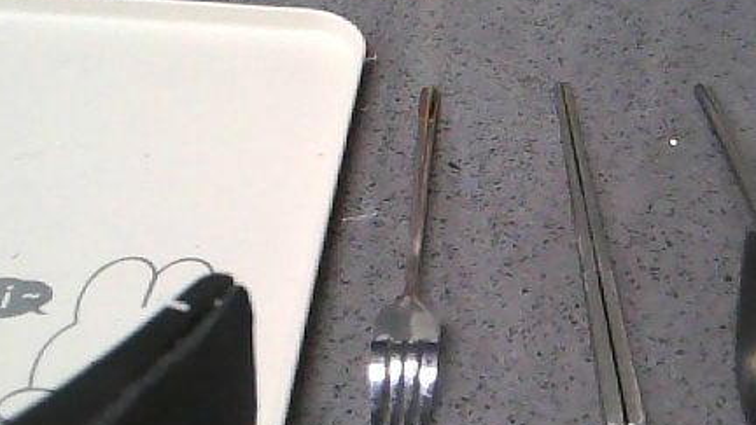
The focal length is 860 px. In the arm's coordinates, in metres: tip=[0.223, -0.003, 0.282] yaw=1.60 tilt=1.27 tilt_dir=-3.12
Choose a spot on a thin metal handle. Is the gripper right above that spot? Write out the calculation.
Thin metal handle: pixel (429, 97)
Going straight down, the gripper lands: below the picture
Error right in the picture ≈ -0.030 m
Error up in the picture ≈ 0.259 m
Picture right, in the arm's axes = (cos(yaw), sin(yaw)) = (cos(1.60), sin(1.60)) = (-0.029, 1.000)
Picture up, in the arm's axes = (-sin(yaw), cos(yaw)) = (-1.000, -0.029)
Move = error right × picture right + error up × picture up = -0.030 × (-0.029, 1.000) + 0.259 × (-1.000, -0.029) = (-0.258, -0.038) m
New position = tip + move = (0.223, -0.003) + (-0.258, -0.038) = (-0.035, -0.041) m
Distance to move = √((-0.258)² + (-0.038)²) = 0.261 m
Lined up (within 0.02 m)? 0.261 ≥ 0.02, so no
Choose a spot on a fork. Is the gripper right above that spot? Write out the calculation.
Fork: pixel (406, 327)
Going straight down, the gripper lands: below the picture
Error right in the picture ≈ -0.032 m
Error up in the picture ≈ 0.120 m
Picture right, in the arm's axes = (cos(yaw), sin(yaw)) = (cos(1.60), sin(1.60)) = (-0.029, 1.000)
Picture up, in the arm's axes = (-sin(yaw), cos(yaw)) = (-1.000, -0.029)
Move = error right × picture right + error up × picture up = -0.032 × (-0.029, 1.000) + 0.120 × (-1.000, -0.029) = (-0.119, -0.035) m
New position = tip + move = (0.223, -0.003) + (-0.119, -0.035) = (0.104, -0.038) m
Distance to move = √((-0.119)² + (-0.035)²) = 0.124 m
Lined up (within 0.02 m)? 0.124 ≥ 0.02, so no
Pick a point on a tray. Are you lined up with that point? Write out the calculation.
Tray: pixel (130, 147)
Going straight down, the gripper lands: below the picture
Error right in the picture ≈ -0.160 m
Error up in the picture ≈ 0.214 m
Picture right, in the arm's axes = (cos(yaw), sin(yaw)) = (cos(1.60), sin(1.60)) = (-0.029, 1.000)
Picture up, in the arm's axes = (-sin(yaw), cos(yaw)) = (-1.000, -0.029)
Move = error right × picture right + error up × picture up = -0.160 × (-0.029, 1.000) + 0.214 × (-1.000, -0.029) = (-0.209, -0.166) m
New position = tip + move = (0.223, -0.003) + (-0.209, -0.166) = (0.014, -0.169) m
Distance to move = √((-0.209)² + (-0.166)²) = 0.267 m
Lined up (within 0.02 m)? 0.267 ≥ 0.02, so no
